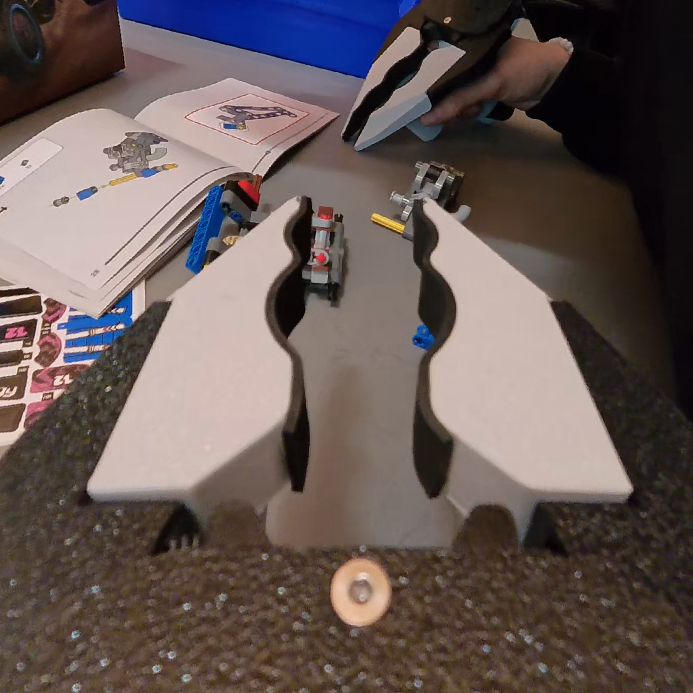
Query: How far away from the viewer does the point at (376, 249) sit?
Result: Around 27.8 cm.
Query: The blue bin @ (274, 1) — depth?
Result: Around 40.1 cm.
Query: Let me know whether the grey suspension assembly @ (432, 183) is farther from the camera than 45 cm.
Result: No.
